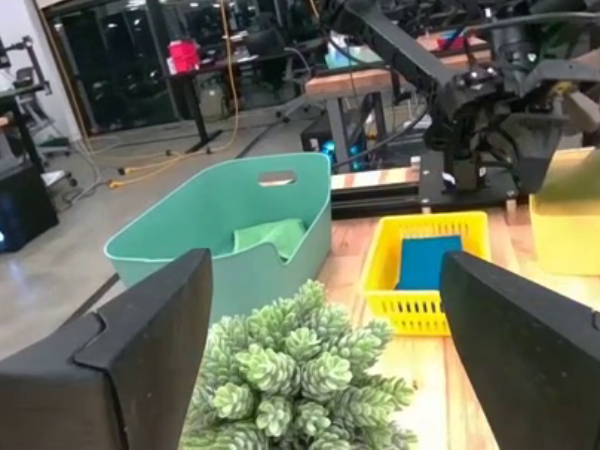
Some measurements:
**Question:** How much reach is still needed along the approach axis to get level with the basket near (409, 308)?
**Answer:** About 26.4 centimetres.

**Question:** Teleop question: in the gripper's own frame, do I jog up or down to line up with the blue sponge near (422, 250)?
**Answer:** It's down.

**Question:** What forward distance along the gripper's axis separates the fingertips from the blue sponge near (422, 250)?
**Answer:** 37.0 centimetres more.

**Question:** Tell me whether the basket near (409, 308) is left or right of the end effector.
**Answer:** Right!

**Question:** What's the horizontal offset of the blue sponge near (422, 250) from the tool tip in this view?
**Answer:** Roughly 13.4 centimetres right.

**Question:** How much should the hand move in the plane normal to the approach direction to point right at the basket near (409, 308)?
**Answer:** It's 9.5 centimetres right and 18.8 centimetres down.

